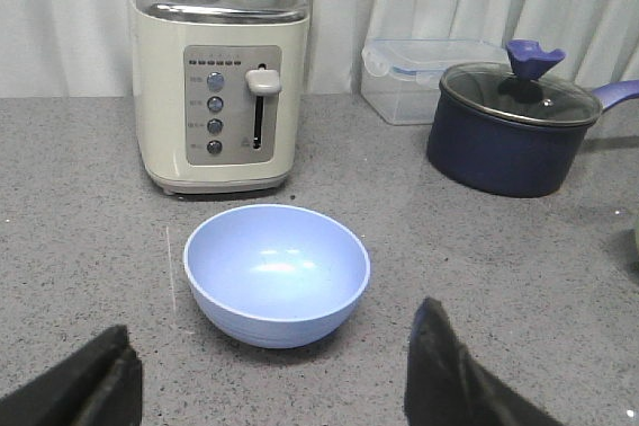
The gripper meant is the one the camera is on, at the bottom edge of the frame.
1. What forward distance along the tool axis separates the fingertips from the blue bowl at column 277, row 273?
320 mm
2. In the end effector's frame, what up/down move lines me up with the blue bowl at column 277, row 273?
down by 107 mm
